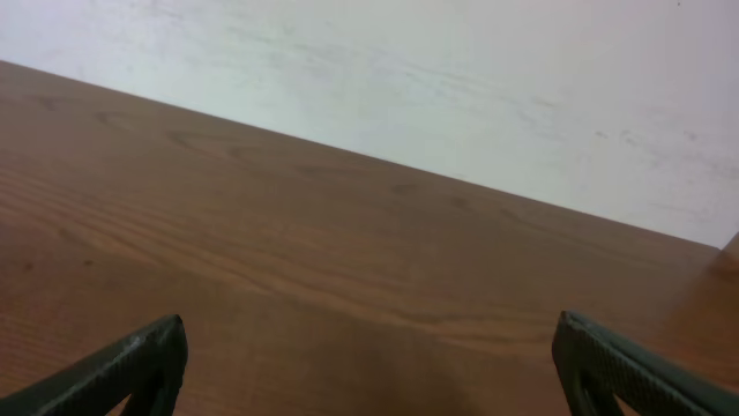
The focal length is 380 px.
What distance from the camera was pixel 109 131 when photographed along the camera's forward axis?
1.626 feet

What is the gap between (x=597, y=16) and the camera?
496mm

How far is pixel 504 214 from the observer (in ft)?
1.796

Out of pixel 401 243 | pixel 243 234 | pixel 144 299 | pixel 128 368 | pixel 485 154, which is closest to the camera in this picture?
pixel 128 368

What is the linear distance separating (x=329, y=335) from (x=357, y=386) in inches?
1.83

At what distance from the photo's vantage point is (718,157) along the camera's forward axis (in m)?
0.555

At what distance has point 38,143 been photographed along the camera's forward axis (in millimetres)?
435

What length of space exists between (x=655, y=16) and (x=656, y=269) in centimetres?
33.7

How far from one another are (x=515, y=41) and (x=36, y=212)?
23.18 inches

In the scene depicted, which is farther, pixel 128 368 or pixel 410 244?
pixel 410 244

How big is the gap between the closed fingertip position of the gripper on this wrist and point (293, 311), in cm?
22.9

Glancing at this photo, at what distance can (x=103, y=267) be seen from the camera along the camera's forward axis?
304 mm

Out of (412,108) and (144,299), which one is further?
(412,108)

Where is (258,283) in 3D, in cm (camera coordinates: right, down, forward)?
(-9.4, 6.7, 32.7)

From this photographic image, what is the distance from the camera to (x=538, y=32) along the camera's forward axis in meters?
0.510

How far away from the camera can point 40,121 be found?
1.564ft

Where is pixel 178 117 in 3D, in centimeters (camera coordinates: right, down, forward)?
(-29.2, -13.9, 58.0)

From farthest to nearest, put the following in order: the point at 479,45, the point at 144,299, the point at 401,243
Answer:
1. the point at 479,45
2. the point at 401,243
3. the point at 144,299

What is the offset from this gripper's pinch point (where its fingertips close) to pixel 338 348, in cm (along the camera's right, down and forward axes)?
(-2.1, 7.4, 19.3)

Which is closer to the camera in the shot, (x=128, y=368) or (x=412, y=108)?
(x=128, y=368)

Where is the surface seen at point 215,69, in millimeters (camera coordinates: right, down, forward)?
(-236, -214, 584)

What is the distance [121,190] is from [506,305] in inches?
16.44

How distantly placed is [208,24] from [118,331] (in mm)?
467

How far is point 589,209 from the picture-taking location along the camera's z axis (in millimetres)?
616

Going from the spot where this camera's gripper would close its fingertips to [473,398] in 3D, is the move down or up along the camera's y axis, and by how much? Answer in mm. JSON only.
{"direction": "down", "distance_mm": 108}

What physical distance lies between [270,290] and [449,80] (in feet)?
1.313

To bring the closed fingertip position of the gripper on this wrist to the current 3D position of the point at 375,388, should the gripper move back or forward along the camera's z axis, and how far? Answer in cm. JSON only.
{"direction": "forward", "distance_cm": 17.2}
